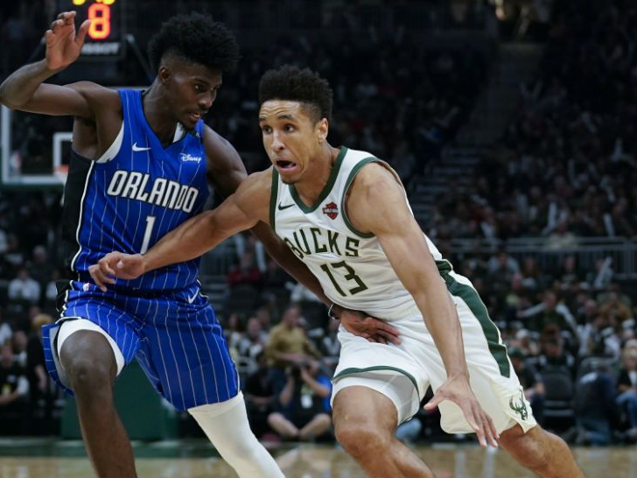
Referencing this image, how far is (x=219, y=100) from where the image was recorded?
22840 mm

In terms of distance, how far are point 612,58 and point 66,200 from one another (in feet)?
64.5

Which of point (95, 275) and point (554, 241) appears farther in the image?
point (554, 241)

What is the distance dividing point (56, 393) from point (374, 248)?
30.2 feet

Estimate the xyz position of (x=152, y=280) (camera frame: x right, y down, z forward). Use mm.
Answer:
(-746, 187, 5684)

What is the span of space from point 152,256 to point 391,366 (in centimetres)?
115

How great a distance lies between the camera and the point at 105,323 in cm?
543

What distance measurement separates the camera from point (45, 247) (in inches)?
727

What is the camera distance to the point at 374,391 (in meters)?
5.18

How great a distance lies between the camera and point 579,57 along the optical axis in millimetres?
23821

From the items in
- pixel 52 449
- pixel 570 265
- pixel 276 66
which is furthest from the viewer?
pixel 276 66

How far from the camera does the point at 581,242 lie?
17493mm

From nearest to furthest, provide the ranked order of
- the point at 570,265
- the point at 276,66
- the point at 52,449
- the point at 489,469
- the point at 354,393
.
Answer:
the point at 354,393 → the point at 489,469 → the point at 52,449 → the point at 570,265 → the point at 276,66

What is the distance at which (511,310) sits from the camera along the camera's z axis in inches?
601

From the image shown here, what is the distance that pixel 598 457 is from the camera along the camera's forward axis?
37.5 ft

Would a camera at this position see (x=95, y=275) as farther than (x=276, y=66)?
No

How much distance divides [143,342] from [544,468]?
192cm

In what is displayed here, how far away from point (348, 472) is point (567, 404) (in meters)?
4.09

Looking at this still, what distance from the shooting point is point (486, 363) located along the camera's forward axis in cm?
546

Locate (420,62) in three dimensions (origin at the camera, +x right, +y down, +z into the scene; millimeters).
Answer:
(1915, -3314, 23847)

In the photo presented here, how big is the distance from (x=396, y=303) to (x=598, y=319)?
9.62m

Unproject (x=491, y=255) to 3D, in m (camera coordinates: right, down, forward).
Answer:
(2.35, 0.22, 17.29)

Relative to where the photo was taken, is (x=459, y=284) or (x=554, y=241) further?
(x=554, y=241)
